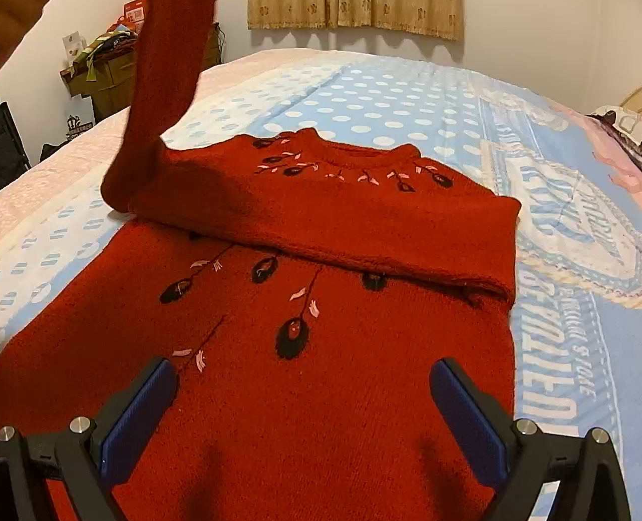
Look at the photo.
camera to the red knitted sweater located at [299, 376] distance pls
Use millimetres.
162

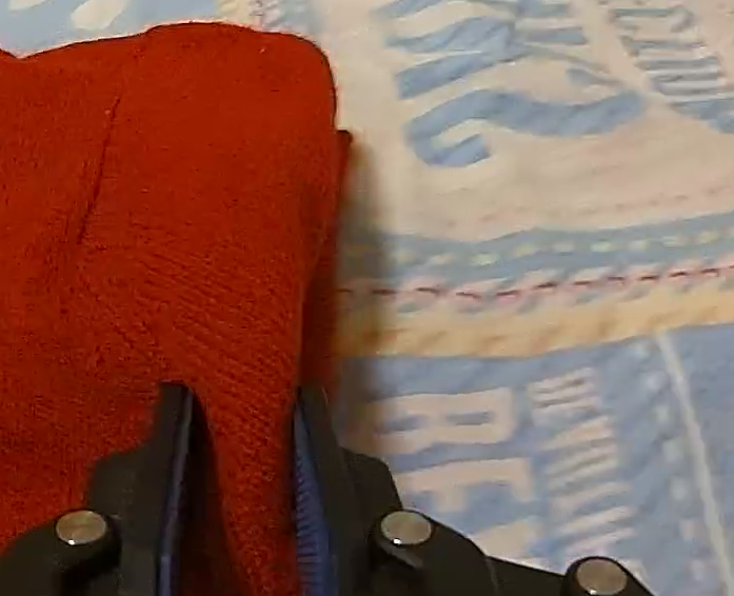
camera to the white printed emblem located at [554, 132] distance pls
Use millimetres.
223

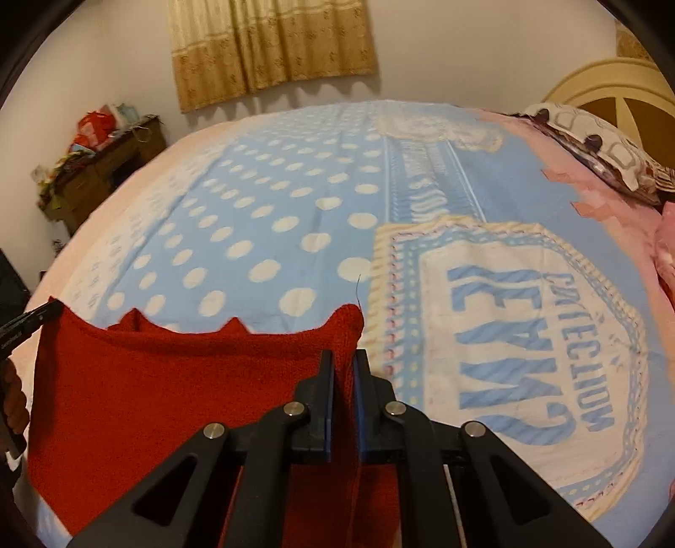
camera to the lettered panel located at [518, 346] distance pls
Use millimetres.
163

